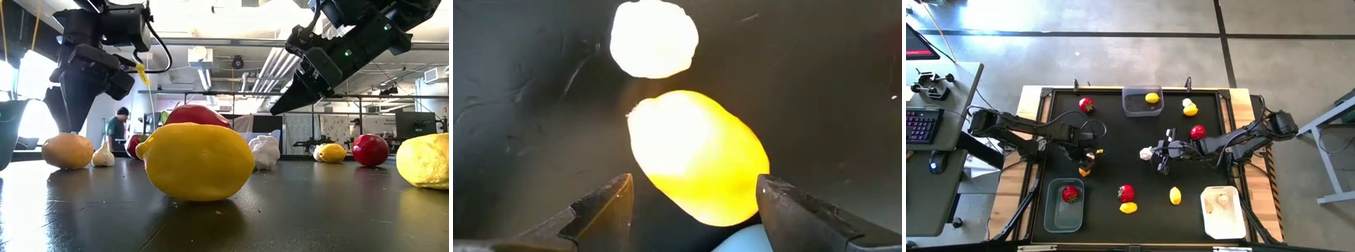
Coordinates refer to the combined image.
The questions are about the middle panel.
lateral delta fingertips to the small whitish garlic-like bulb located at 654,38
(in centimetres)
1.7 left

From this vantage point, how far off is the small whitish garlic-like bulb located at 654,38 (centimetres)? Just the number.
10.3

